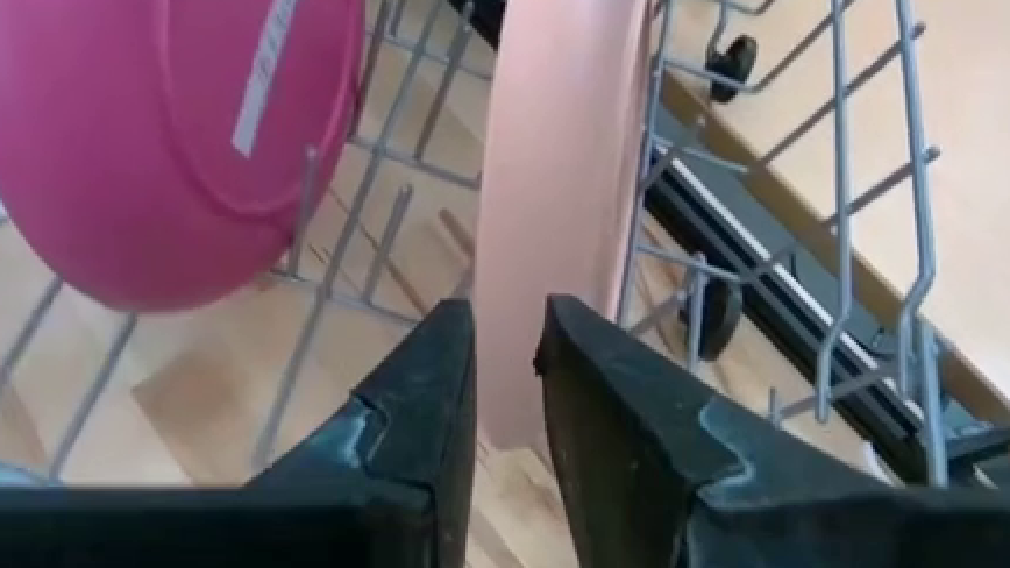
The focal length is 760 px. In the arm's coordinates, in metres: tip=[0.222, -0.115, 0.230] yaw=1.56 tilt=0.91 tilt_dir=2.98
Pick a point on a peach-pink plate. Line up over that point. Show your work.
Peach-pink plate: pixel (562, 124)
Where the gripper would land: (356, 543)
Error right in the image ≈ 0.020 m
Error up in the image ≈ 0.058 m
Image right, in the arm's axes = (cos(yaw), sin(yaw)) = (cos(1.56), sin(1.56)) = (0.011, 1.000)
Image up, in the arm's axes = (-sin(yaw), cos(yaw)) = (-1.000, 0.011)
Move = error right × image right + error up × image up = 0.020 × (0.011, 1.000) + 0.058 × (-1.000, 0.011) = (-0.058, 0.021) m
New position = tip + move = (0.222, -0.115) + (-0.058, 0.021) = (0.164, -0.094) m
Distance to move = √((-0.058)² + 0.021²) = 0.062 m
Already lined up (within 0.02 m)? 0.062 ≥ 0.02, so no
